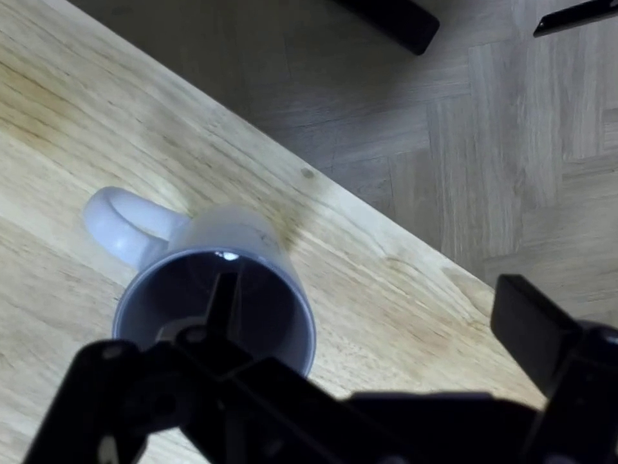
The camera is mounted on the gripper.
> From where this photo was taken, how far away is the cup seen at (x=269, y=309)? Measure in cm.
27.9
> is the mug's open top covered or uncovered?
uncovered
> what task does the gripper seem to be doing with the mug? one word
grasping
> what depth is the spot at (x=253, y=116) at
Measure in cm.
95.9
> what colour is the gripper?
The gripper is black.
